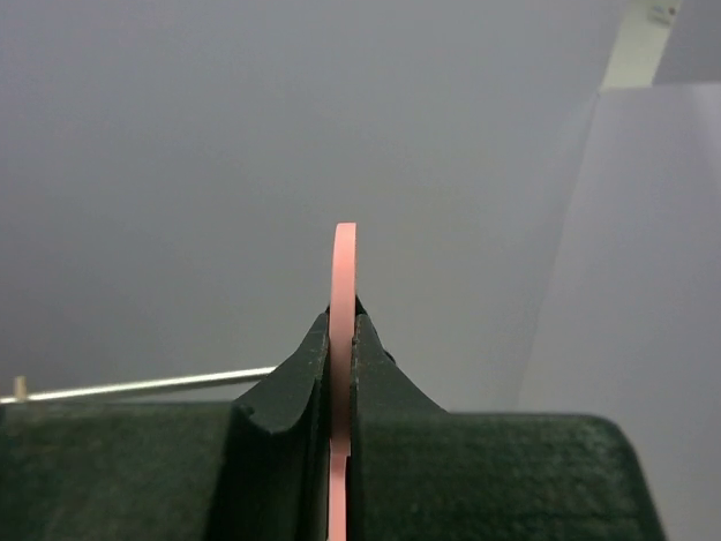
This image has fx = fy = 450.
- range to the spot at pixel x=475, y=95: 32.6 inches
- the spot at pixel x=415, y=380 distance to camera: 39.1 inches
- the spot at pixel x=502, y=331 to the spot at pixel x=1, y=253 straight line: 37.6 inches
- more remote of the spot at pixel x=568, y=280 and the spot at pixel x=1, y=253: the spot at pixel x=568, y=280
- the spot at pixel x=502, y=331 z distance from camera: 41.9 inches
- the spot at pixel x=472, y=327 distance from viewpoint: 40.0 inches
